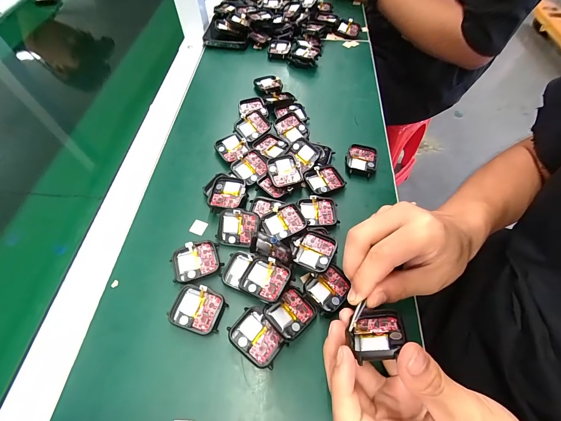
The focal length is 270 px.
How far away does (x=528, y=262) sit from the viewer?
34.3 cm

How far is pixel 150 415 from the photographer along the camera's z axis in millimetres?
212

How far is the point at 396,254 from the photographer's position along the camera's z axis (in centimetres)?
20.0

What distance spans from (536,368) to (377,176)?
26.7 cm

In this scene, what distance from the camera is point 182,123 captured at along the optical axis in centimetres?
38.4

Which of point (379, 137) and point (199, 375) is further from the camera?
point (379, 137)

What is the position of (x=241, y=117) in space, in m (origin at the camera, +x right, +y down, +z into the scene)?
(-0.053, -0.124, 0.365)

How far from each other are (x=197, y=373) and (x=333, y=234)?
0.182 metres

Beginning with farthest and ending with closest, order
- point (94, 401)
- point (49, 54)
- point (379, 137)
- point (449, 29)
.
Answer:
point (49, 54)
point (449, 29)
point (379, 137)
point (94, 401)

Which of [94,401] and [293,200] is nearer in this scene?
[94,401]

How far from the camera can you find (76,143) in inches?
30.41

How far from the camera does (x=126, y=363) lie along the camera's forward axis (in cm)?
22.9

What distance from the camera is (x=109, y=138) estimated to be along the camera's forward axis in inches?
31.52

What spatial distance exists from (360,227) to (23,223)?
368 millimetres

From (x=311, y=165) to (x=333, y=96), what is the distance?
0.162m

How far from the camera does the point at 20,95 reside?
2.069 feet

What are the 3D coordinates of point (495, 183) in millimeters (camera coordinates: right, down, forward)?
(260, -33, 330)

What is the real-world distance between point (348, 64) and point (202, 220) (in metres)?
0.375

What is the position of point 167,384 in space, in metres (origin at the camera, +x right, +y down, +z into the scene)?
(-0.092, 0.141, 0.222)

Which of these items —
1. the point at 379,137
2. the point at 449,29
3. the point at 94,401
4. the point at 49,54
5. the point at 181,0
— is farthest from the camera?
the point at 49,54

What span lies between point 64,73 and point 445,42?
4.217ft

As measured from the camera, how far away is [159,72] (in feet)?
2.147
